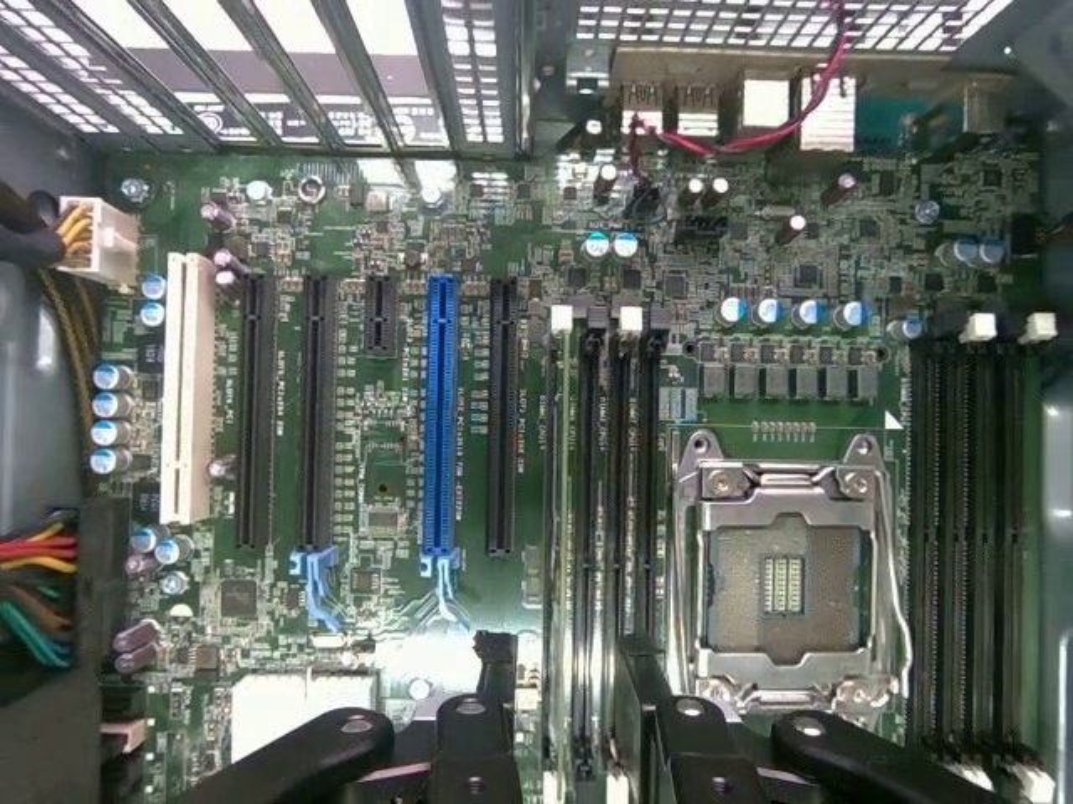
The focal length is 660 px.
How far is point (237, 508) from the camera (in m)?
0.212
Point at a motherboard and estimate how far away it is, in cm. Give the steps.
Position in the image: (567, 402)
Edge pixels: (101, 483), (1032, 463)
Apparent span = sqrt((1032 - 101)^2 + (483 - 463)^2) = 931 px
Physical span: about 31.6 cm
Distance from the camera = focal length * physical span / apparent span = 660 * 31.6 / 931 = 22.4 cm
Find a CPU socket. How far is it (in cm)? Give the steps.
Position in the image: (798, 623)
Edge pixels: (671, 576), (896, 581)
Apparent span = sqrt((896 - 671)^2 + (581 - 576)^2) = 225 px
Physical span: about 7.7 cm
Distance from the camera = focal length * physical span / apparent span = 660 * 7.7 / 225 = 22.6 cm
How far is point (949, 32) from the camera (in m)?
0.182
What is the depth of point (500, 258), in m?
0.224
